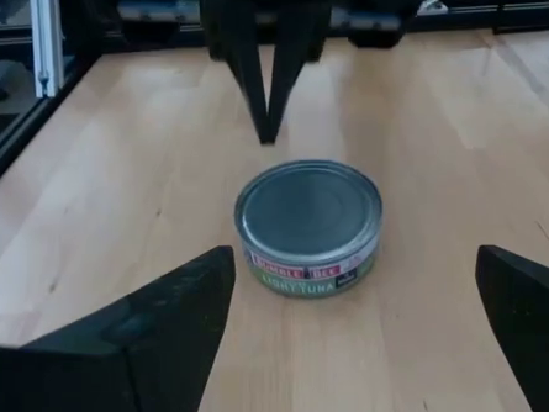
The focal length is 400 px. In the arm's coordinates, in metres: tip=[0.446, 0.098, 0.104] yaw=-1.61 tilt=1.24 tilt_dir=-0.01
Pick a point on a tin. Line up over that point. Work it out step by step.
Tin: pixel (309, 205)
Where the gripper would land: below the image
Error right in the image ≈ -0.021 m
Error up in the image ≈ 0.105 m
Image right, in the arm's axes = (cos(yaw), sin(yaw)) = (cos(-1.61), sin(-1.61)) = (-0.039, -0.999)
Image up, in the arm's axes = (-sin(yaw), cos(yaw)) = (0.999, -0.039)
Move = error right × image right + error up × image up = -0.021 × (-0.039, -0.999) + 0.105 × (0.999, -0.039) = (0.106, 0.017) m
Target = tip + move = (0.446, 0.098) + (0.106, 0.017) = (0.552, 0.115) m
Length of the move = √(0.106² + 0.017²) = 0.107 m
Lined up to begin with (within 0.02 m)? 0.107 ≥ 0.02, so no
